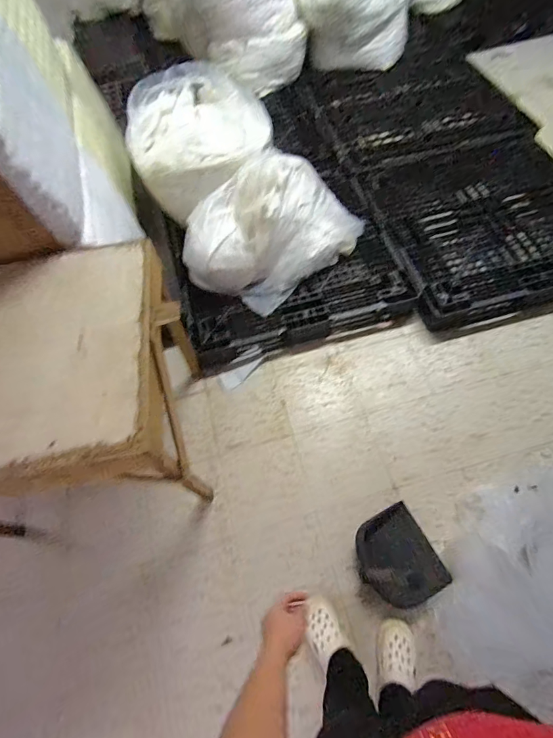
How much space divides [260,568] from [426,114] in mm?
2600

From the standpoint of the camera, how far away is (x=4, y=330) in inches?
39.19

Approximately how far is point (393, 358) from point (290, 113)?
74.39 inches

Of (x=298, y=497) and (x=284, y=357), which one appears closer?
(x=298, y=497)

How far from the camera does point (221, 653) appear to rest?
115.2cm

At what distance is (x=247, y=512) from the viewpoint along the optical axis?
4.398ft

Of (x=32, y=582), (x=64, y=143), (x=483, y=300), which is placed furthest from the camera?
(x=483, y=300)

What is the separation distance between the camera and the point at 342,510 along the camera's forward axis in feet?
4.351

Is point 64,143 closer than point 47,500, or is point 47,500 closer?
point 64,143

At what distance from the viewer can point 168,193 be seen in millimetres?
1562

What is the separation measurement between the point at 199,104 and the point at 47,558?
203.7cm

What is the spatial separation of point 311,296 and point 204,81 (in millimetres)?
1151

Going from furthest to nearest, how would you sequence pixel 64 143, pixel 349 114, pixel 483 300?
pixel 349 114 > pixel 483 300 > pixel 64 143

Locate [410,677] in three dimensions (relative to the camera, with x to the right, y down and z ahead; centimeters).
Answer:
(36.9, 84.8, 103.6)

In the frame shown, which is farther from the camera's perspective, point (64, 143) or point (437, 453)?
point (437, 453)

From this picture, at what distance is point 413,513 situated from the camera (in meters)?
1.289

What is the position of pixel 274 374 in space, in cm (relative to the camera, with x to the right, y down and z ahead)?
(-0.7, 2.5, 157.8)

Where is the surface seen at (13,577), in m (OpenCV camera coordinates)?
(-0.898, 0.713, 1.279)

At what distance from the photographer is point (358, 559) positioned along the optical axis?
47.26 inches

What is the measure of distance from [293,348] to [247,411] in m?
0.327

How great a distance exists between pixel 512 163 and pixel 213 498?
2235 millimetres

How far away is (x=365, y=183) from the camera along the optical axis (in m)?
1.926

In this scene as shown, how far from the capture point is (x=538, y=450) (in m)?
1.373
